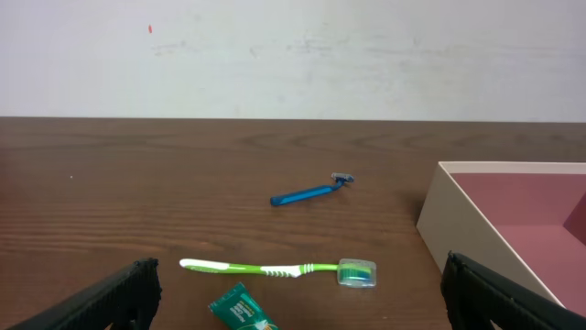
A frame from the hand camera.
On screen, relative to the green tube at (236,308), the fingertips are higher.
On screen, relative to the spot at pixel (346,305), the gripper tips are higher.
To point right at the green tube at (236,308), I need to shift 5 cm to the left and 15 cm down.
